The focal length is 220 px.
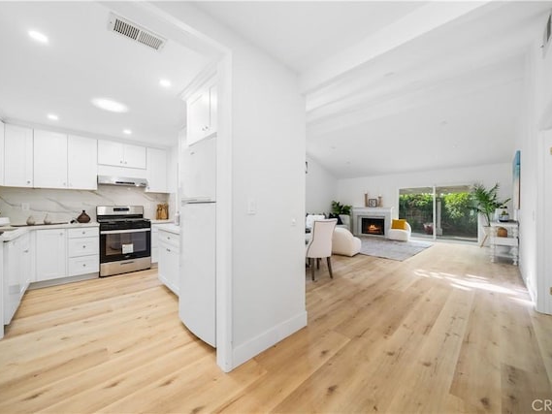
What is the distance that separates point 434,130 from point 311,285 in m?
5.01

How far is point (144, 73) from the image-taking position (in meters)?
2.17

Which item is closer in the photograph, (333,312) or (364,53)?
(364,53)

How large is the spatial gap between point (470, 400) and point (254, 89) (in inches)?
99.9

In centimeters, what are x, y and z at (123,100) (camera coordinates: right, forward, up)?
(-190, 273, 133)

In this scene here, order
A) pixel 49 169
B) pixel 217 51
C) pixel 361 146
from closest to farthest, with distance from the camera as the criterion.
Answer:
1. pixel 217 51
2. pixel 49 169
3. pixel 361 146

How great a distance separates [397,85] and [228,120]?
3.22 meters

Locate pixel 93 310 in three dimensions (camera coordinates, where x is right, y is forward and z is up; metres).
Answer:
(-2.06, 2.49, -1.17)

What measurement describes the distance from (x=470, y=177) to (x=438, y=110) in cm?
359

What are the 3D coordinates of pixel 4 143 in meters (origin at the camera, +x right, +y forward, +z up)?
(-3.94, 3.17, 0.93)

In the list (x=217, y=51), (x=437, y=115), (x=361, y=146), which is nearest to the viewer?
(x=217, y=51)

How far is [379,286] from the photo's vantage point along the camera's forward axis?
3.22 m

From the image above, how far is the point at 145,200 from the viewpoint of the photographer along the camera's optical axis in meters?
4.66

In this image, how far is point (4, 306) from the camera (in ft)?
6.65

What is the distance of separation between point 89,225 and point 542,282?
5.96 m

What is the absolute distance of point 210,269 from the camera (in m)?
1.79

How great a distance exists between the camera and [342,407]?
1290 mm

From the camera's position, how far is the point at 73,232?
133 inches

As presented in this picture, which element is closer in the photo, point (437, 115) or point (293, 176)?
point (293, 176)

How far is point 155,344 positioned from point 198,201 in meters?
1.29

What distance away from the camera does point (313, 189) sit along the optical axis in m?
8.65

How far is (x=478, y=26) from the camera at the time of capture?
192 cm

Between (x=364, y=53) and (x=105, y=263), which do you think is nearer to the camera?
(x=364, y=53)
